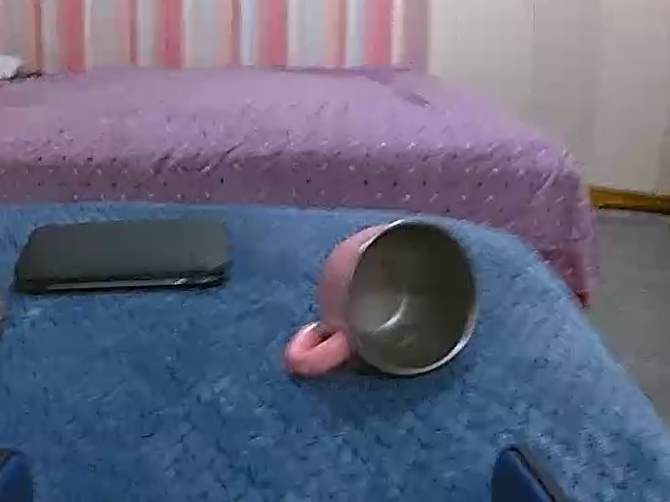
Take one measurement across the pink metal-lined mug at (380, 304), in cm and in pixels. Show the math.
True size ≈ 7.2 cm
Opposite edges: (379, 226), (381, 371)
Size in pixels = √((381 − 379)² + (371 − 226)²) = 145 px
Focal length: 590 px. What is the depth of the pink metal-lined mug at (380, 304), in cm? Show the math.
Distance from the camera = focal length × true size / size in pixels = 590 × 7.2 / 145 = 29.3 cm
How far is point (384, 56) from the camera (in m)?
2.744
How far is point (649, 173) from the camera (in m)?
2.258
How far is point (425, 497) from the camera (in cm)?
21.9
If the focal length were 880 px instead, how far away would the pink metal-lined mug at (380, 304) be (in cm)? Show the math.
Distance from the camera = focal length × true size / size in pixels = 880 × 7.2 / 145 = 43.7 cm
